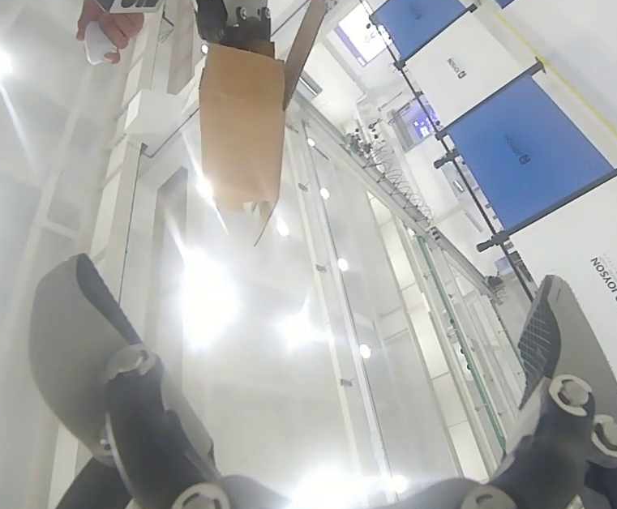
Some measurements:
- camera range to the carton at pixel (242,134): 33 cm.
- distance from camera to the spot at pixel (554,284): 10 cm.
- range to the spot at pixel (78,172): 576 cm.
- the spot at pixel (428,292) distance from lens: 636 cm.
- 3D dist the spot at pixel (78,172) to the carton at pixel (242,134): 639 cm.
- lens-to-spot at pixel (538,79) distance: 343 cm.
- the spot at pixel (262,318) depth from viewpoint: 525 cm.
